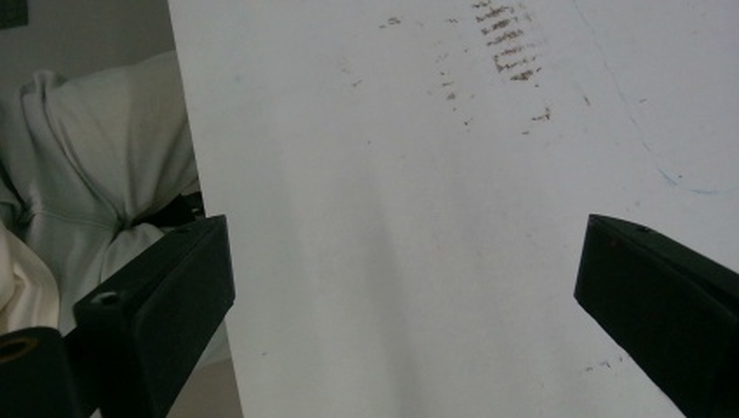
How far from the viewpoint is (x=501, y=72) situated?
10.73 inches

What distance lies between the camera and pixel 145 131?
16.15 inches

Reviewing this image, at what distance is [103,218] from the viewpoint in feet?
1.325

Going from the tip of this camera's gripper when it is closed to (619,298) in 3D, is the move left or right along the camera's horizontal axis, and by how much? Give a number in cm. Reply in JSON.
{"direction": "right", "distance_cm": 4.4}

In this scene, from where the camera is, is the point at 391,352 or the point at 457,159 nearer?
the point at 391,352

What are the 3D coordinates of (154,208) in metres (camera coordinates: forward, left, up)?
(0.460, 0.261, 0.000)

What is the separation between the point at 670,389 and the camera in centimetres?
6.8

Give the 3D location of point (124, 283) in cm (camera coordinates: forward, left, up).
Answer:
(6.4, 4.1, -1.3)

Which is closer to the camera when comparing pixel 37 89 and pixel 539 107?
pixel 539 107

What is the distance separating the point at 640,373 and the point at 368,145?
0.221 metres

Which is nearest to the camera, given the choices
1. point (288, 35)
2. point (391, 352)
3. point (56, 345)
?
point (56, 345)

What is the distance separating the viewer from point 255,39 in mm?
282

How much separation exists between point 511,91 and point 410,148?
0.085 metres

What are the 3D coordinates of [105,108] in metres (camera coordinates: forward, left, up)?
(0.395, 0.277, 0.105)

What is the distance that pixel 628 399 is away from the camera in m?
0.224

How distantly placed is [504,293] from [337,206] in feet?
0.396

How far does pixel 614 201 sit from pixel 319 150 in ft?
0.658

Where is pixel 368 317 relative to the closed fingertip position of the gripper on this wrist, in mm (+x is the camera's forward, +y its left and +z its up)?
(124, 9, -62)

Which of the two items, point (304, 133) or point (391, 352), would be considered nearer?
point (391, 352)

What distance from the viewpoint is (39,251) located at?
33.5 cm

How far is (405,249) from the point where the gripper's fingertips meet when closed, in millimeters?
135

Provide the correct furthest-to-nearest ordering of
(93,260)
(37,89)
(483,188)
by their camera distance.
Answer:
(37,89) → (93,260) → (483,188)

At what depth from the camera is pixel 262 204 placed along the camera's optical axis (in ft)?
0.833

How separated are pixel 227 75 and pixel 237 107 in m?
0.027

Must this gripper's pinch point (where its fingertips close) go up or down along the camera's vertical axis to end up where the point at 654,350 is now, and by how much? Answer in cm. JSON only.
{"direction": "down", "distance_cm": 2.0}

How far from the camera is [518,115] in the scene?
0.265 metres

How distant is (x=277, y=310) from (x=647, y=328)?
0.670 feet
